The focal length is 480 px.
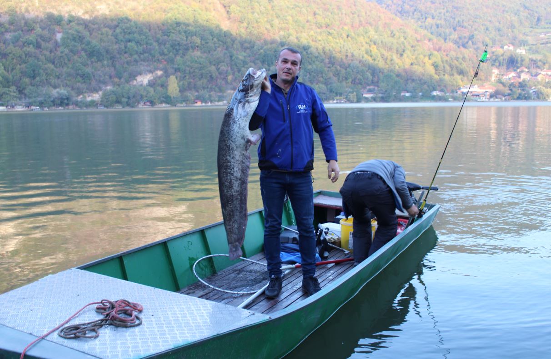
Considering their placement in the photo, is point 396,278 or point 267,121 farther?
point 396,278

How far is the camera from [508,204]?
38.2ft

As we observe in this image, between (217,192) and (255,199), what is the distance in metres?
1.29

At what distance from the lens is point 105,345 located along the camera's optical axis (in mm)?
3045

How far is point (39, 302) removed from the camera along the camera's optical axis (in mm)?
3555

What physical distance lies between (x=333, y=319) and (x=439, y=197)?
312 inches

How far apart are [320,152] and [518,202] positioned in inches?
440

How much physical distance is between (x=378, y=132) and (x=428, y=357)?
92.0ft

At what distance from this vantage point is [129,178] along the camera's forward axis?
52.8 ft

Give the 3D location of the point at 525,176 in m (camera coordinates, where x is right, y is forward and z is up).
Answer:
(8.09, 15.50, 0.09)

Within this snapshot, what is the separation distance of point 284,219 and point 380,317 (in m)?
2.43

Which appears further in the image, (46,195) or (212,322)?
(46,195)

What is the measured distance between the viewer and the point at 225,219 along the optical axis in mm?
4234

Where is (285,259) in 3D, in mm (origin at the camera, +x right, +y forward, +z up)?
(133, 6223, -1046)

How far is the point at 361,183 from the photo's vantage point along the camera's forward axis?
19.1 ft

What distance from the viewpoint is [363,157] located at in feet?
65.2

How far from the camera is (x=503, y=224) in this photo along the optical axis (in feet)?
32.4

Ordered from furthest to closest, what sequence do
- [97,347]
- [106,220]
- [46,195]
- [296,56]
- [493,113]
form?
[493,113] > [46,195] > [106,220] > [296,56] > [97,347]

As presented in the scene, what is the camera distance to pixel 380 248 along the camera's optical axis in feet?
20.3

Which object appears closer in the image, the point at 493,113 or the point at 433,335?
the point at 433,335

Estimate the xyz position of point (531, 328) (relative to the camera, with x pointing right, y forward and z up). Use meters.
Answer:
(2.89, 5.41, -1.69)

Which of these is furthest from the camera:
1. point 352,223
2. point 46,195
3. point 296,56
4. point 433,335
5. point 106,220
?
point 46,195

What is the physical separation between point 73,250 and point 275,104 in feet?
19.7
